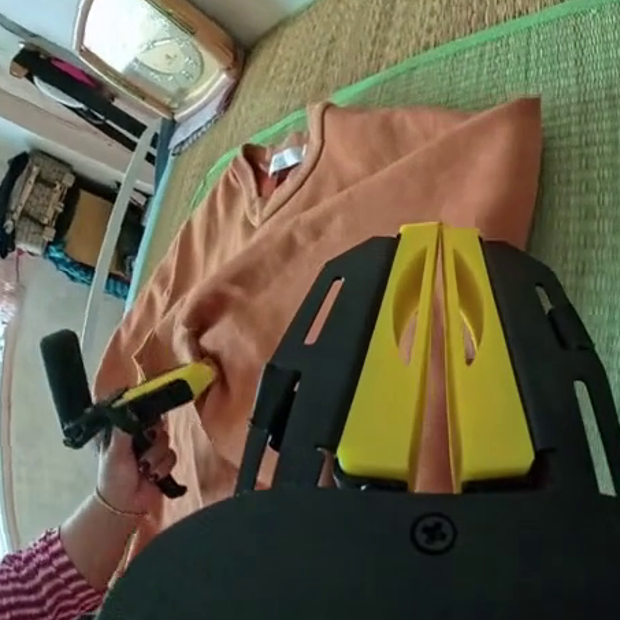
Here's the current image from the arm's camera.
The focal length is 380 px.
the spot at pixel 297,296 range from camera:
337 mm.
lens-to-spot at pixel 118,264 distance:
1919 mm.
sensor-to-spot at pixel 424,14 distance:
294 mm.
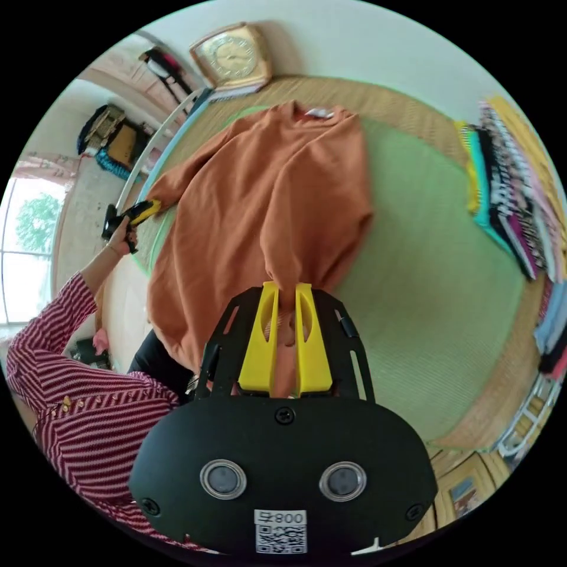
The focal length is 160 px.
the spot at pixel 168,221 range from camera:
331 mm.
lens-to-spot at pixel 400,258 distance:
207 mm.
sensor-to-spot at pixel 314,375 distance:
64 mm.
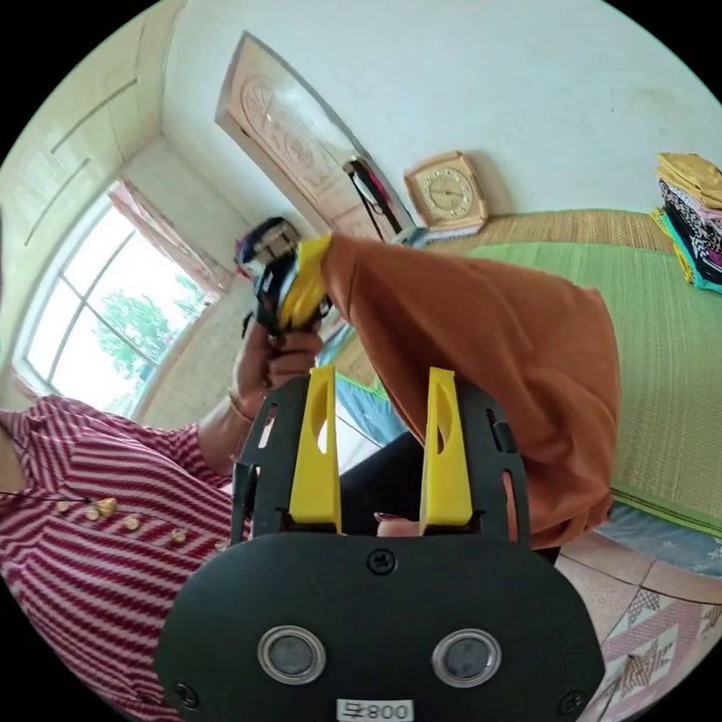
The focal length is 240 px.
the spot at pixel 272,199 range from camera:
1604 mm.
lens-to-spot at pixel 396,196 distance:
1022 mm.
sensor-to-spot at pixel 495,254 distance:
603 mm.
